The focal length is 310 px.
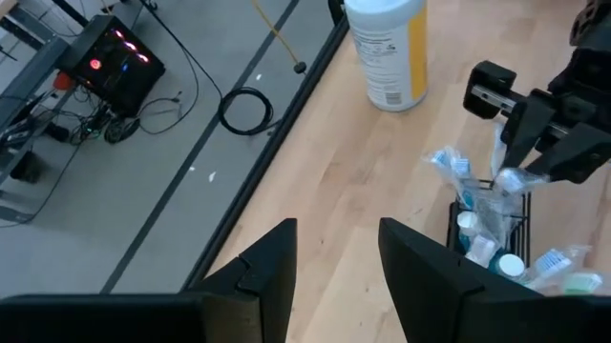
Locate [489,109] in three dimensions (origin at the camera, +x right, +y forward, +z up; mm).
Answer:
(186, 315, 67)

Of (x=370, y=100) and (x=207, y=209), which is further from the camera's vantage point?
(x=207, y=209)

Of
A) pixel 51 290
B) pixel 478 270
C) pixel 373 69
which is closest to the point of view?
pixel 478 270

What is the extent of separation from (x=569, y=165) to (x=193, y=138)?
1.923m

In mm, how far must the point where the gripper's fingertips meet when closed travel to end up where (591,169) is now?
252

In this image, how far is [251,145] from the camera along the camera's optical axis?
1.733 meters

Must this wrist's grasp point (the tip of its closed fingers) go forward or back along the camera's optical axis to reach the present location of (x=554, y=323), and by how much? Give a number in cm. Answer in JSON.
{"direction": "back", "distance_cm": 7.1}

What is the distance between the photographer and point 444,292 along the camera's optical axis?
0.063m

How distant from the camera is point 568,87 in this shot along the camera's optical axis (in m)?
0.261

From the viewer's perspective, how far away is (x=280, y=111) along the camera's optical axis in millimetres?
1766

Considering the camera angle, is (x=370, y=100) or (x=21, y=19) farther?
(x=21, y=19)

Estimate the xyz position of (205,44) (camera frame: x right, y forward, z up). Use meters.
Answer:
(-0.765, 2.301, 0.976)

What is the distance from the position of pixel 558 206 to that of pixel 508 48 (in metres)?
0.291

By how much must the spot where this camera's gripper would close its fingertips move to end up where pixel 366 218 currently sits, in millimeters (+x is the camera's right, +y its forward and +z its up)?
(82, 380, -51)

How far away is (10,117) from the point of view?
6.125 ft

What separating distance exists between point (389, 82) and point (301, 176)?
220mm

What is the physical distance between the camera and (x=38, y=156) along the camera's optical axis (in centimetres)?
243.1

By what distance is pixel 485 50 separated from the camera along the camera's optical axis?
21.48 inches

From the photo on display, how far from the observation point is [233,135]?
181.0 cm

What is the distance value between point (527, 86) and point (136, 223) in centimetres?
191.8

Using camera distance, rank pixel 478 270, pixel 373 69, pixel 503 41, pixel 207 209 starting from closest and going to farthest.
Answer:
1. pixel 478 270
2. pixel 373 69
3. pixel 503 41
4. pixel 207 209

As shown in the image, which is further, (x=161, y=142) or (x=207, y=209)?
(x=161, y=142)

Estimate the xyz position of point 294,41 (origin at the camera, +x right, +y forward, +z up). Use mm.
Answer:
(-87, 1982, 858)

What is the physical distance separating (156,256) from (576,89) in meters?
1.806

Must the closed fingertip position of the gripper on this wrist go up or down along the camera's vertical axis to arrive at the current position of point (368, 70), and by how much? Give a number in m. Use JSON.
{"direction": "up", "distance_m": 0.183}

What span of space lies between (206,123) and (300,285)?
5.436ft

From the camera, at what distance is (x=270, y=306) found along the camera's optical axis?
6.8 centimetres
